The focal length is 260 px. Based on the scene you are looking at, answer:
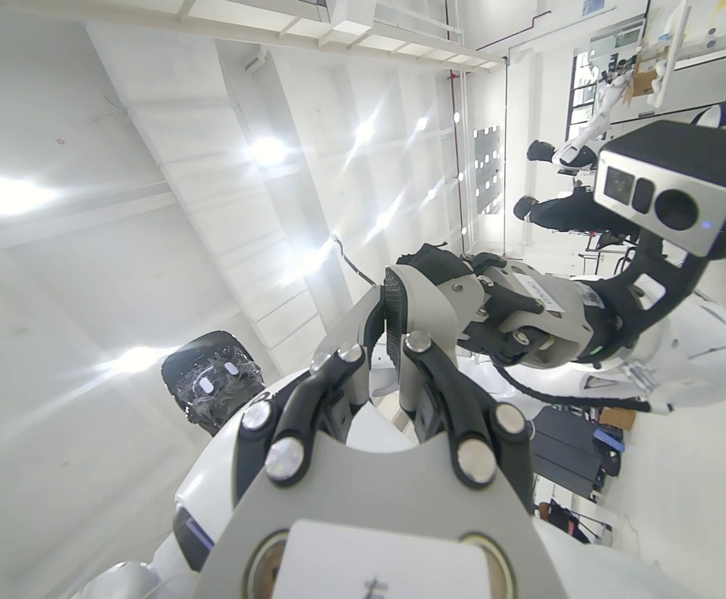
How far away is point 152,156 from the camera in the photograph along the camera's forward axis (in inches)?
149.07

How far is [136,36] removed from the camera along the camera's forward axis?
11.132ft

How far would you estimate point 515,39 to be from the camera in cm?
573.0

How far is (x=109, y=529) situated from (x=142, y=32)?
7.34 meters

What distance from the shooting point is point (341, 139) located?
5217 millimetres

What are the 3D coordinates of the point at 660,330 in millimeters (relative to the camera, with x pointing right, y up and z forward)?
(192, -35, 176)

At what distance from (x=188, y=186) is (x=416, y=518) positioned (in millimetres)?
5332

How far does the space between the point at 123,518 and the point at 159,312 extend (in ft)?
10.85

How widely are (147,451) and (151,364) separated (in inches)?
55.98

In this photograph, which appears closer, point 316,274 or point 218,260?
point 218,260

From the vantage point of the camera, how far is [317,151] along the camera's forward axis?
16.250 ft

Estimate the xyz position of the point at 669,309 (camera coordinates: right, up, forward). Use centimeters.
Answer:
(17.3, -1.8, 15.4)

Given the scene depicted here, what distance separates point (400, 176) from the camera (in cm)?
623.7

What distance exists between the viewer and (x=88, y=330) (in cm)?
355.1

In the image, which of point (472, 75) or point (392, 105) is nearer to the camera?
point (392, 105)

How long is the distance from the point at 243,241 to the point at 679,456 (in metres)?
6.05

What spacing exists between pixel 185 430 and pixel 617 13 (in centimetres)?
1071.7

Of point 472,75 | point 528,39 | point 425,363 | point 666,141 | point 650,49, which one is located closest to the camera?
point 425,363

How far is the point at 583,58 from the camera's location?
16.675 feet

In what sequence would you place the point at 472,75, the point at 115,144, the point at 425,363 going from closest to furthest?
the point at 425,363, the point at 115,144, the point at 472,75

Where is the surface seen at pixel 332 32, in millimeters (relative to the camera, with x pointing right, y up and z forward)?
(-869, 4086, 4172)

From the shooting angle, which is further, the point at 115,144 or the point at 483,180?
the point at 483,180

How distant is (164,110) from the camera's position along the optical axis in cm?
376.4
